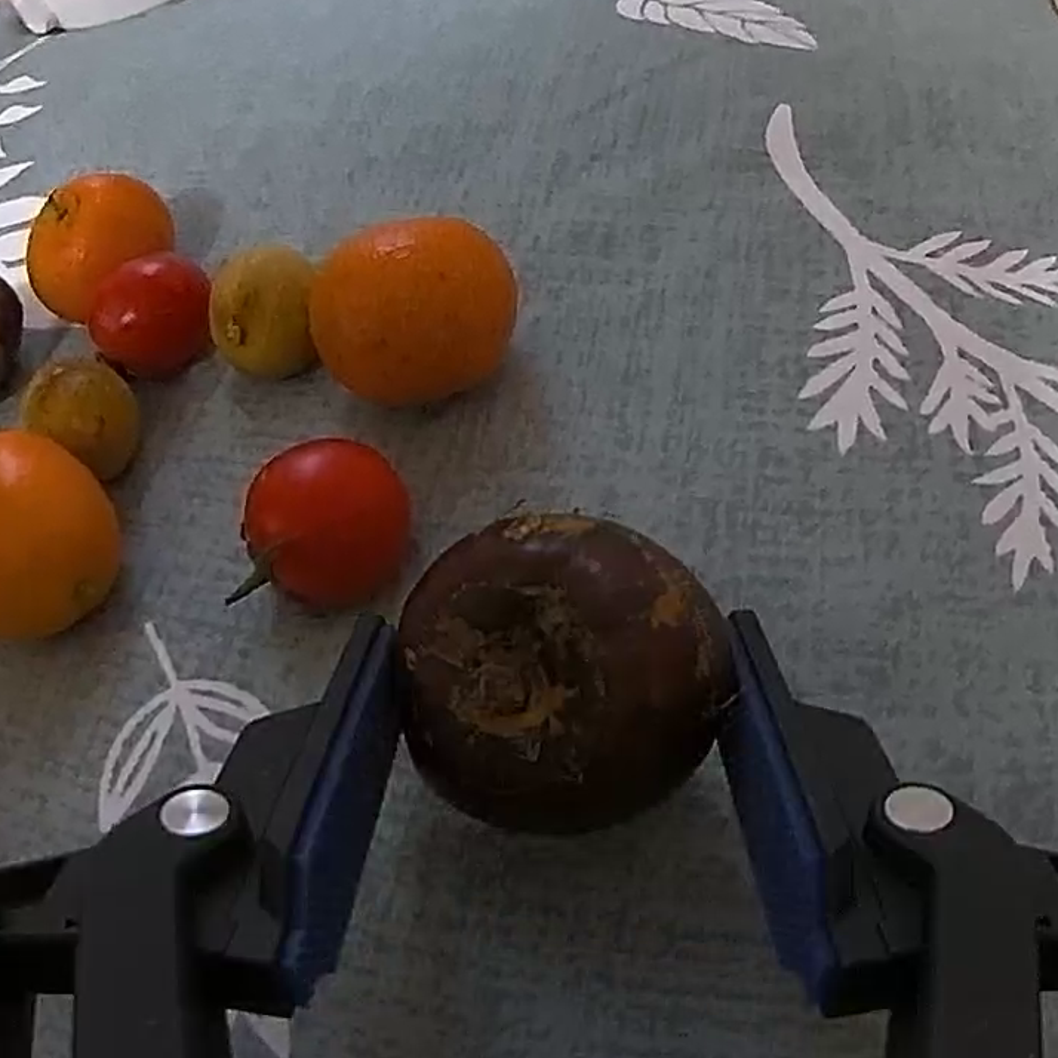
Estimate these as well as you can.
What's the actual width across the dark brown fruit located at x=568, y=694?
A: 7.6 cm B: 4.0 cm
B: 4.0 cm
Straight-line distance, the dark brown fruit located at x=568, y=694 to the red tomato located at x=322, y=506?
A: 3.2 cm B: 6.0 cm
B: 6.0 cm
Next: the dark brown fruit located at x=568, y=694 or the red tomato located at x=322, y=506, which is closer to the camera?
A: the dark brown fruit B: the red tomato
A: the dark brown fruit
